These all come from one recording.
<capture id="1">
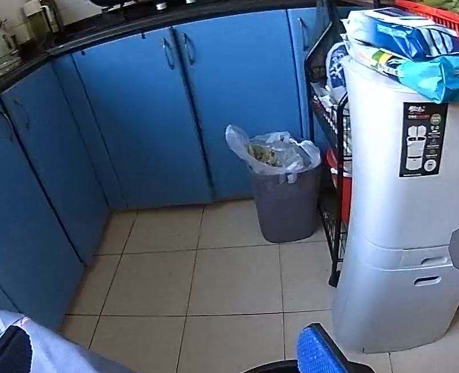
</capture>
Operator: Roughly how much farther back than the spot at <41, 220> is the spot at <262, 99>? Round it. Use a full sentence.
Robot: Subtracting the depth of the spot at <41, 220> from that of the spot at <262, 99> gives 9 inches.
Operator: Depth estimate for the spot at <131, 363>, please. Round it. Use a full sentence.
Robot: Seen from the camera, the spot at <131, 363> lies at a depth of 35 inches.
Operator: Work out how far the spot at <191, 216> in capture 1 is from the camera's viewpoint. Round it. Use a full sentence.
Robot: The distance from the camera to the spot at <191, 216> in capture 1 is 57 inches.
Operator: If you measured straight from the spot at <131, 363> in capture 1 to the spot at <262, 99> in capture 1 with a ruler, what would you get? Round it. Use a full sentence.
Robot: The direct distance between the spot at <131, 363> in capture 1 and the spot at <262, 99> in capture 1 works out to 38 inches.
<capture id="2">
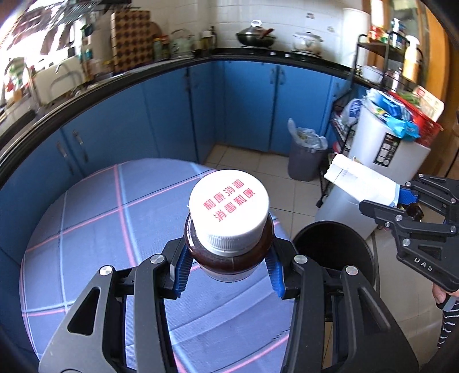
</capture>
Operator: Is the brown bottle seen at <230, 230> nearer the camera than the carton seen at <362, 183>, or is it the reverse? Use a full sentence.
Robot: Between the brown bottle seen at <230, 230> and the carton seen at <362, 183>, the one that comes first in depth is the brown bottle.
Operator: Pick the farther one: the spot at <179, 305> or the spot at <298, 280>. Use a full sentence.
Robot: Of the spot at <179, 305> and the spot at <298, 280>, the one farther from the camera is the spot at <179, 305>.
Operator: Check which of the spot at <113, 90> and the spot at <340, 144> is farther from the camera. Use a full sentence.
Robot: Seen from the camera, of the spot at <113, 90> and the spot at <340, 144> the further one is the spot at <340, 144>.
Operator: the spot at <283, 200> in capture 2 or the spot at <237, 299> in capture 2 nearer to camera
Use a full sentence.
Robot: Of the spot at <237, 299> in capture 2 and the spot at <283, 200> in capture 2, the one nearer the lens is the spot at <237, 299> in capture 2.
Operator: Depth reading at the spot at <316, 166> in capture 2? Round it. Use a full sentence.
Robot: The z-distance from the camera to the spot at <316, 166> in capture 2 is 44 inches.
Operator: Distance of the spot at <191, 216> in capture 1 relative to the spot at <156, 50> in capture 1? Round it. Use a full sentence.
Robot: From the spot at <156, 50> in capture 1 to the spot at <191, 216> in capture 1 it is 27 inches.
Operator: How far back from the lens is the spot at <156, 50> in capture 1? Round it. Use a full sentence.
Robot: The estimated depth of the spot at <156, 50> in capture 1 from the camera is 44 inches.
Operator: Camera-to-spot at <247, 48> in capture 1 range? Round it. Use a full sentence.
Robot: The distance between the camera and the spot at <247, 48> in capture 1 comes out to 44 inches.
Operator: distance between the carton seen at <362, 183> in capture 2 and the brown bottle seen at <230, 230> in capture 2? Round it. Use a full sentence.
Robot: A straight line from the carton seen at <362, 183> in capture 2 to the brown bottle seen at <230, 230> in capture 2 would be 6 inches long.
